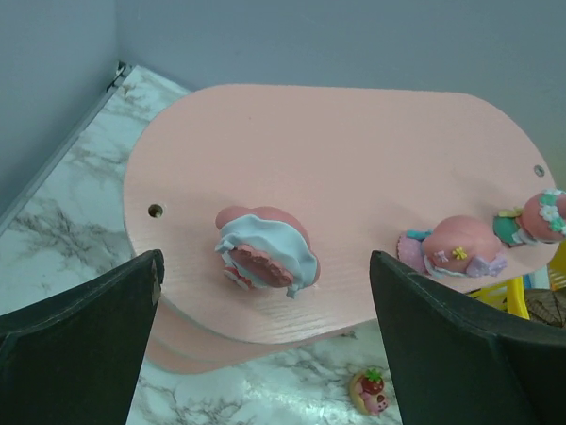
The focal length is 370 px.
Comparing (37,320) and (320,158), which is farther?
(320,158)

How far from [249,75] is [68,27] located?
11.04 inches

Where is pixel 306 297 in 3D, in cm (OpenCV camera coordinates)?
(1.4, 5.2, 22.6)

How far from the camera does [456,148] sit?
0.329 meters

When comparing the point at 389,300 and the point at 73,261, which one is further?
the point at 73,261

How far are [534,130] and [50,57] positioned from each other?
719 millimetres

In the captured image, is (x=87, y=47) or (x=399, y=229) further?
(x=87, y=47)

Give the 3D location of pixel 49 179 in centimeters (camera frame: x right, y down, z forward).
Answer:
(-35.2, -4.9, 55.0)

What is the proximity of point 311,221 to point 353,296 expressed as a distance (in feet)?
0.181

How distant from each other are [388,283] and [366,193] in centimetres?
15.4

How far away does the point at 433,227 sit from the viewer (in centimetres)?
28.5

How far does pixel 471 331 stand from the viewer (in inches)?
2.79

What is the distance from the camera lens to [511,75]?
1.686 ft

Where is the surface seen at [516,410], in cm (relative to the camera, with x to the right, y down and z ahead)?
(3.9, 3.3, 6.1)

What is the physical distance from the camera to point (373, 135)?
296 mm

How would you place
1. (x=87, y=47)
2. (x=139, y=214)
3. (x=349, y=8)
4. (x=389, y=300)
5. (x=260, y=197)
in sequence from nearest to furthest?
(x=389, y=300), (x=139, y=214), (x=260, y=197), (x=349, y=8), (x=87, y=47)

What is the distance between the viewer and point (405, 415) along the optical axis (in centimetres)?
10.9

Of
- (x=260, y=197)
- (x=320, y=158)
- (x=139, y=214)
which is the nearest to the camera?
(x=139, y=214)

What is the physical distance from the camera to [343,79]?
60.3 cm

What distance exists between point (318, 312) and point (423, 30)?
0.446 meters

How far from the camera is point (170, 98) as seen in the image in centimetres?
69.1

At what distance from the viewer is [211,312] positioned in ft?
0.664

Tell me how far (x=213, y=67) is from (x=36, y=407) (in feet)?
2.180
